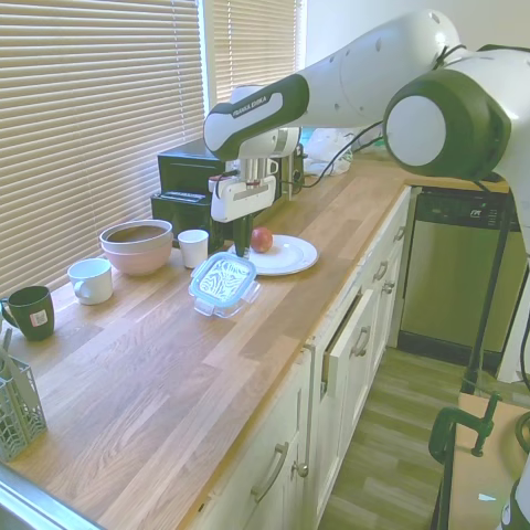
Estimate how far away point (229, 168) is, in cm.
89.5
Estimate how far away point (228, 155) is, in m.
0.755
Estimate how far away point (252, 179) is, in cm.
88.5
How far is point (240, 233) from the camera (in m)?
0.956
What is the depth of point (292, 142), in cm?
79.1
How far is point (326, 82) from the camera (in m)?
0.577
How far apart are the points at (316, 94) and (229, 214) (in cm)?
33.3
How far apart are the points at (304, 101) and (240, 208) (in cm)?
33.1
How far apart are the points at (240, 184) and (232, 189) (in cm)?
2.7
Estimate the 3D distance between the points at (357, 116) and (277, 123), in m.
0.114
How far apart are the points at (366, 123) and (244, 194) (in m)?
0.351
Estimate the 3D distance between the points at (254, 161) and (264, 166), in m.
0.029
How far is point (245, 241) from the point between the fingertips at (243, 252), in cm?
3.3
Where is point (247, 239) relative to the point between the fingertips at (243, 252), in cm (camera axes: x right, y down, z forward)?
0.9, -2.9, -1.8
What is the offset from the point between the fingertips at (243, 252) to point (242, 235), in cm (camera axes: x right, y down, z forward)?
-0.4, -3.5, -3.1
